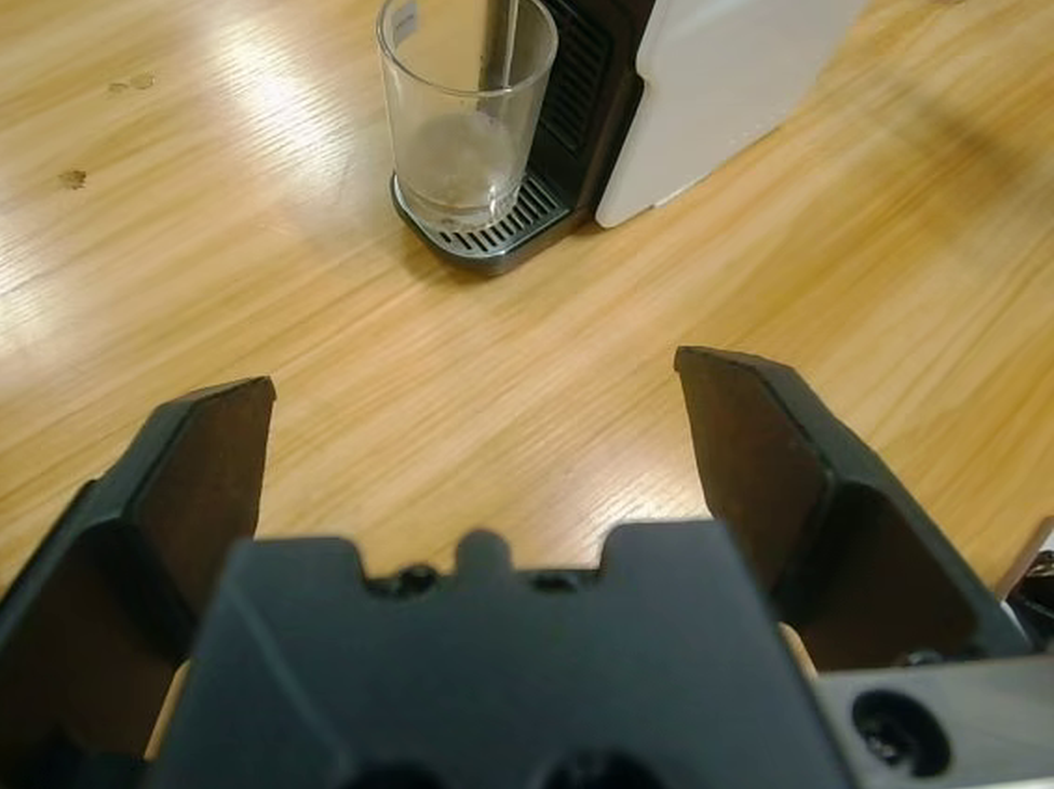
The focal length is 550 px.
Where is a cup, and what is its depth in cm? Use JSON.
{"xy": [464, 71], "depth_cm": 27.7}
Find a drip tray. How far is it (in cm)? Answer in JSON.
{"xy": [501, 244], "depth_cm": 28.7}
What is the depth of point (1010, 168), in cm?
37.7
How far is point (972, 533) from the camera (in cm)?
27.9
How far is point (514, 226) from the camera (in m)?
0.292
